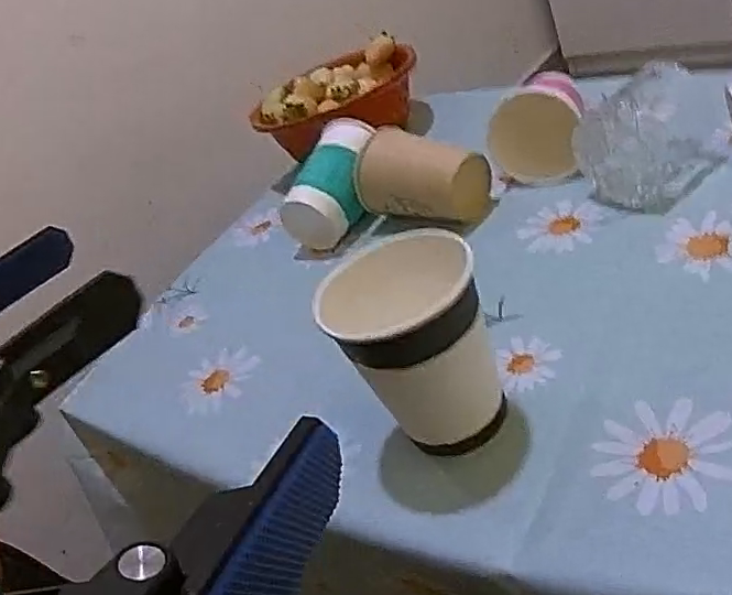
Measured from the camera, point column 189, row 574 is 8.4cm away.
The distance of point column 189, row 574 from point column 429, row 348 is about 20.2cm.
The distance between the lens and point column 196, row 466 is 39.9cm.
